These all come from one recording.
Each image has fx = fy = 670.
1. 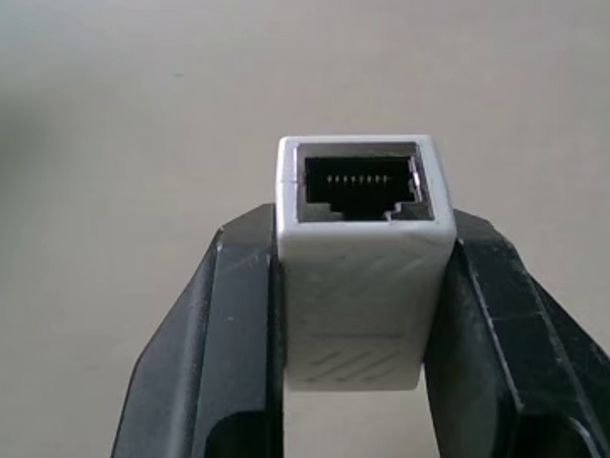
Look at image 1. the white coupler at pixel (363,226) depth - 7.6 centimetres
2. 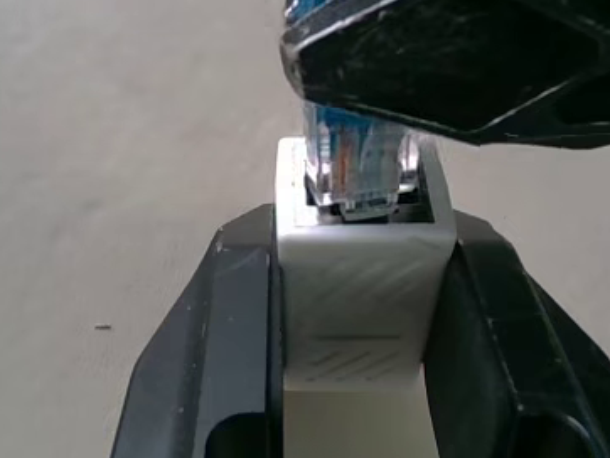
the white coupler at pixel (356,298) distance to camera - 8.1 centimetres
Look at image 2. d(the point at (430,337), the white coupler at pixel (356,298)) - 1.1 centimetres
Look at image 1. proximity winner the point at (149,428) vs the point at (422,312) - the point at (149,428)
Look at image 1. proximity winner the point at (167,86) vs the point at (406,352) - the point at (406,352)
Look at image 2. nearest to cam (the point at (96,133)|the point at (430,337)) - the point at (430,337)
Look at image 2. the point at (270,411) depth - 6.2 centimetres
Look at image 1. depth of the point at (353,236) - 7.6 centimetres
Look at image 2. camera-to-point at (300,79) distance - 6.2 centimetres
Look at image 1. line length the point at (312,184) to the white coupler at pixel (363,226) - 1.0 centimetres
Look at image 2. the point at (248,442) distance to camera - 6.2 centimetres
